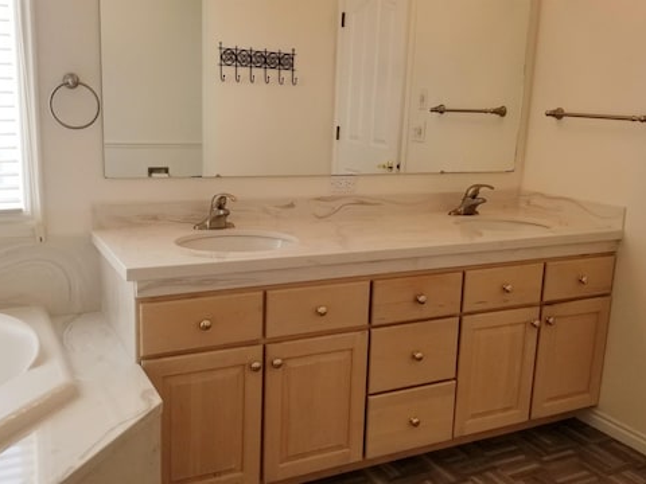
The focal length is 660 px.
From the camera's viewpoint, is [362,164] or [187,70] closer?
[187,70]

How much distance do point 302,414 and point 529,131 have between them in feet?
5.66

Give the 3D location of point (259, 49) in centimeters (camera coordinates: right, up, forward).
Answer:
(-23, 70, 238)

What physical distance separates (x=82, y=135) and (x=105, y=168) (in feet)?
0.43

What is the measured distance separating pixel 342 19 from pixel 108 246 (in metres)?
1.26

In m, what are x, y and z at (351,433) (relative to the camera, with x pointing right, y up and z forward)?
(0.09, -0.63, 2.15)

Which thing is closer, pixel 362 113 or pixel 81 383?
pixel 81 383

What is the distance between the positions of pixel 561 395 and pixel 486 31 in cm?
155

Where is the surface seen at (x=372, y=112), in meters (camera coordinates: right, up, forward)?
(0.20, 0.52, 2.66)

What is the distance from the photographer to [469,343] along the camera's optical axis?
2.33 meters

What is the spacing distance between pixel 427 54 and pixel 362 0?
385 millimetres

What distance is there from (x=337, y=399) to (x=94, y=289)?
0.91 m

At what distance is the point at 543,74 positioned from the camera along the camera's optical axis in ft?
9.58

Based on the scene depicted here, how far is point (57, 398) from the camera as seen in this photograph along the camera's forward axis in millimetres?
1512

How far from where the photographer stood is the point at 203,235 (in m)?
2.22

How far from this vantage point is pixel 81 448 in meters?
1.35

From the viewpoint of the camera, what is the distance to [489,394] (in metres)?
2.42

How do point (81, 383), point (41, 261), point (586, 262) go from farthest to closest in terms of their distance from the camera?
1. point (586, 262)
2. point (41, 261)
3. point (81, 383)

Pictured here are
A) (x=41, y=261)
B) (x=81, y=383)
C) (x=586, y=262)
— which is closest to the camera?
(x=81, y=383)

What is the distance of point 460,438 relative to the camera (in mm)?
2423

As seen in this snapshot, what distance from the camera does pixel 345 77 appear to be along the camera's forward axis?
101 inches

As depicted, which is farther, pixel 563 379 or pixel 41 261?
pixel 563 379

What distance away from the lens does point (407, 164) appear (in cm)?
279
